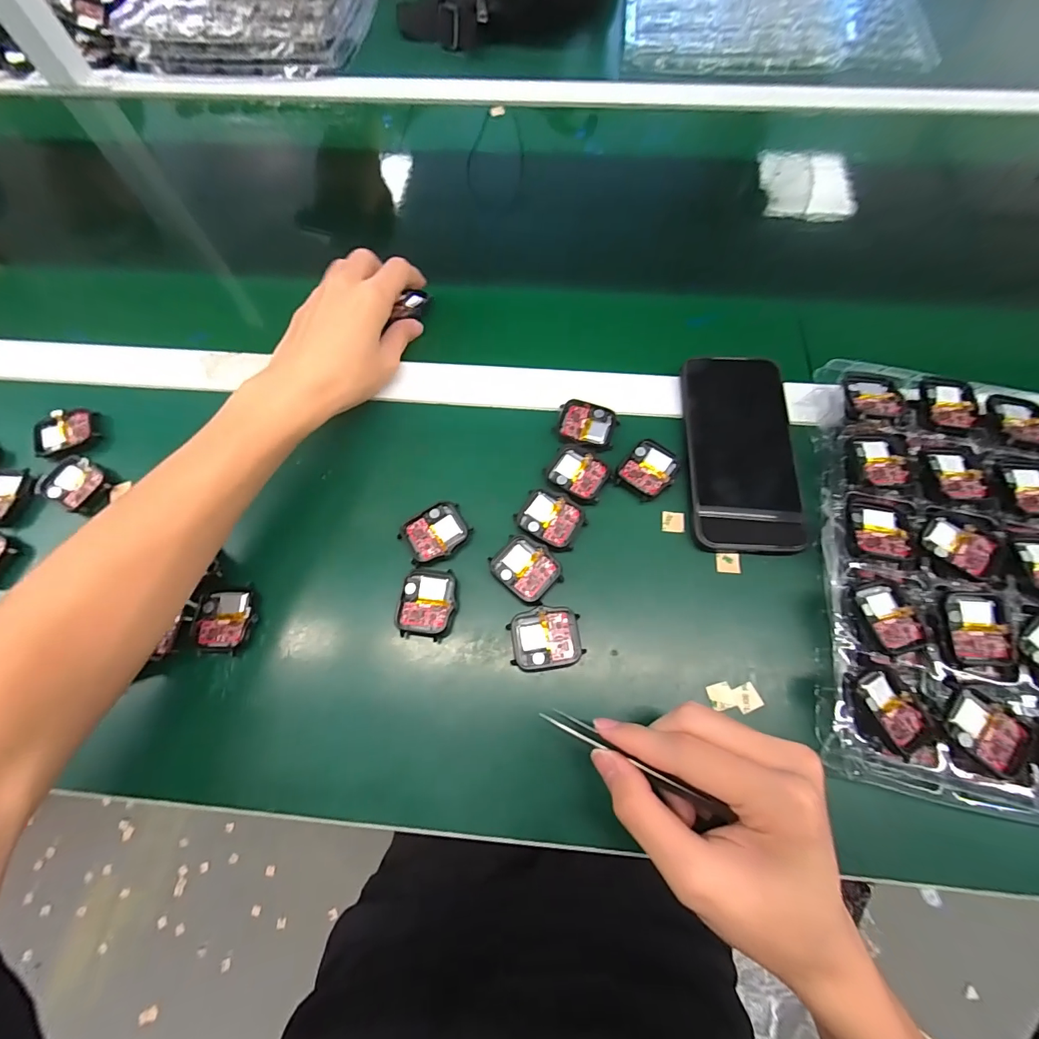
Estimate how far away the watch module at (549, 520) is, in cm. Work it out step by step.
Edges: (524, 504), (577, 535)
True size across the line of sight ~ 4.5 cm
Apparent size = sqrt((577 - 524)**2 + (535 - 504)**2) = 61 px
Focal length ~ 450 px
Distance from the camera = focal length * true size / apparent size = 450 * 4.5 / 61 = 33.2 cm
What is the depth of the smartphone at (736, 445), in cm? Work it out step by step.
Edges: (736, 358), (750, 554)
True size across the line of sight ~ 14.9 cm
Apparent size = sqrt((750 - 736)**2 + (554 - 358)**2) = 196 px
Distance from the camera = focal length * true size / apparent size = 450 * 14.9 / 196 = 34.2 cm
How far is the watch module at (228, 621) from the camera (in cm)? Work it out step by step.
Edges: (224, 590), (224, 652)
True size across the line of sight ~ 4.2 cm
Apparent size = 652 - 590 = 62 px
Distance from the camera = focal length * true size / apparent size = 450 * 4.2 / 62 = 30.5 cm
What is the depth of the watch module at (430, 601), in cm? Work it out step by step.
Edges: (427, 568), (427, 637)
True size across the line of sight ~ 4.7 cm
Apparent size = 637 - 568 = 69 px
Distance from the camera = focal length * true size / apparent size = 450 * 4.7 / 69 = 30.7 cm
